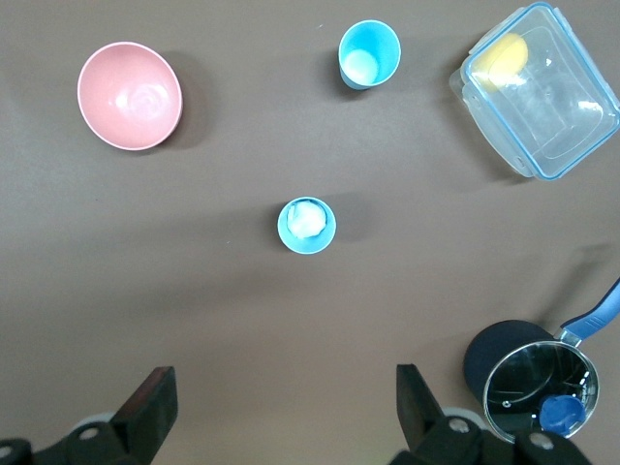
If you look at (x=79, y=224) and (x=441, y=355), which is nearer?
(x=79, y=224)

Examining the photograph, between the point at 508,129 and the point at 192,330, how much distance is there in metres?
0.551

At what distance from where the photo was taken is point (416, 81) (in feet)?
1.770

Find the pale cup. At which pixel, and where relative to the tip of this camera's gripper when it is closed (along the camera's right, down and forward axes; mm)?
[307,226], offset (3, -71, 400)

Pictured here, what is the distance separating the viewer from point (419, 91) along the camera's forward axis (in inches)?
21.34

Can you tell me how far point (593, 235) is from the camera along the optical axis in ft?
1.922

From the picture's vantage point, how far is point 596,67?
491 mm

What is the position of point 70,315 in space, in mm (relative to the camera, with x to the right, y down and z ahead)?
(-391, 131, 599)

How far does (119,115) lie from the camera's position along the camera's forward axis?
1.722 ft

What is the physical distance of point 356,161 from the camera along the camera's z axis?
0.560 metres

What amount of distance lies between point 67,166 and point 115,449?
578 millimetres

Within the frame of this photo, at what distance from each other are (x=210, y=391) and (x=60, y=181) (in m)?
0.409

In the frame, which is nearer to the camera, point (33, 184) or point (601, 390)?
point (33, 184)

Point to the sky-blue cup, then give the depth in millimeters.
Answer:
(369, 54), 525 millimeters

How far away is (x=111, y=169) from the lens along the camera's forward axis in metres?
0.556

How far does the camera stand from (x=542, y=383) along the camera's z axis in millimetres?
612

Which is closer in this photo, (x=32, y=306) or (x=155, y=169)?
(x=155, y=169)

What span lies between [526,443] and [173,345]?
602mm

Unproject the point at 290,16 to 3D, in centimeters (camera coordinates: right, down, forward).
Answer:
(-3.1, -30.4, 52.0)
